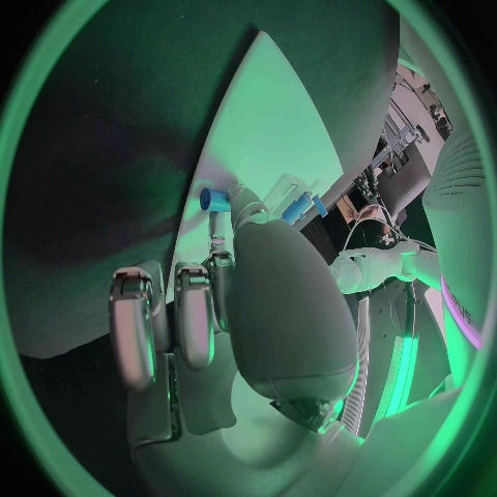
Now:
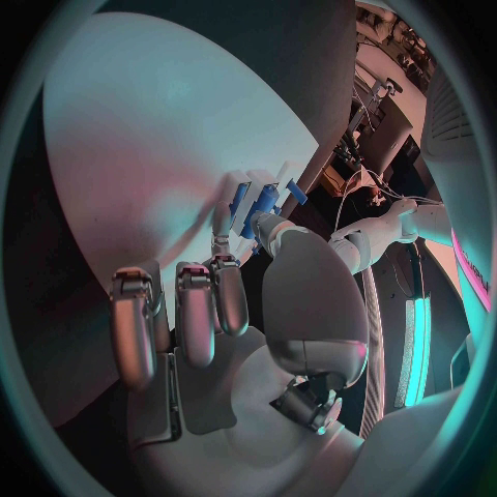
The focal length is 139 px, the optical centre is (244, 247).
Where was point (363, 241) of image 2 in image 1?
[366, 266]
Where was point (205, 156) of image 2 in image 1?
[280, 158]
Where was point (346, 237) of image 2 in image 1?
[351, 258]
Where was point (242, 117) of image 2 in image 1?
[306, 142]
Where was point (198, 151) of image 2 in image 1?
[279, 153]
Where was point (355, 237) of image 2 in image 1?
[359, 260]
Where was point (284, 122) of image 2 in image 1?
[325, 151]
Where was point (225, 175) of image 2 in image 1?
[283, 174]
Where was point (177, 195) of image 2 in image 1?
[258, 175]
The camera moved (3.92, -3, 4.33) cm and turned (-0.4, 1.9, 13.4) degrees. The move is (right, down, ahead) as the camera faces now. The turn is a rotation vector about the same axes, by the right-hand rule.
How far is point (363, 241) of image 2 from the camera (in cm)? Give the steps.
Same point in image 1: (366, 266)
Lens distortion: too large to triangulate
Estimated depth ≈ 30.5 cm
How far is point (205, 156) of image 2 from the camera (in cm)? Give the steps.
Same point in image 1: (280, 158)
Lens distortion: too large to triangulate
Estimated depth ≈ 8.0 cm
